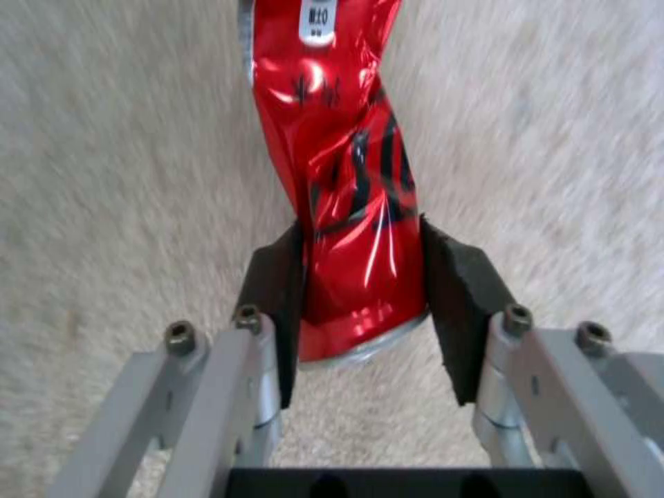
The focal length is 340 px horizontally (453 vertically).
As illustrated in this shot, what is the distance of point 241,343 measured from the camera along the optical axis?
7.6 cm

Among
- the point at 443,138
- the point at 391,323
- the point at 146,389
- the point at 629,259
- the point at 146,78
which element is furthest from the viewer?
the point at 629,259

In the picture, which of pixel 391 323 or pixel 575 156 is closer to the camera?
pixel 391 323

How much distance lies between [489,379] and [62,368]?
6.09 inches

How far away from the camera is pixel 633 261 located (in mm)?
244

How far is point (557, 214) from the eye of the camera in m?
0.221

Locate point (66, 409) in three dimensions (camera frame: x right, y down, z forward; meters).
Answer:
(-0.105, 0.047, 0.132)

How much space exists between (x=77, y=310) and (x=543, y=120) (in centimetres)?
26.8

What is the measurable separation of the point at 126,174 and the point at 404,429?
16.4cm

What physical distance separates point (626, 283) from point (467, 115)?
156 millimetres

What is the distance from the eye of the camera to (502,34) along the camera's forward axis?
0.211 meters

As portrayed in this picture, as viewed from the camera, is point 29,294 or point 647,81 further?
point 647,81

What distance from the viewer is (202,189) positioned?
15.1cm

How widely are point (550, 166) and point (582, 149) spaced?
32 mm

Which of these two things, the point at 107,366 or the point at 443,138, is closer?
the point at 107,366

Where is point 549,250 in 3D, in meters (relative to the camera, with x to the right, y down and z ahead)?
(0.140, 0.000, 0.217)

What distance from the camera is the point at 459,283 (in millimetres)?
101

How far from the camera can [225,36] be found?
0.514 ft

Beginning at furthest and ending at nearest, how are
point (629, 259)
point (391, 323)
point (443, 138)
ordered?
1. point (629, 259)
2. point (443, 138)
3. point (391, 323)

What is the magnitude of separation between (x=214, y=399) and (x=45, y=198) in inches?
4.69

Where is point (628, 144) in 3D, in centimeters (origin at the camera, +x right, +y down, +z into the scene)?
(21.6, -5.9, 24.5)

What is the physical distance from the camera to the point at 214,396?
65 millimetres

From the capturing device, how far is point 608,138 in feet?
0.784
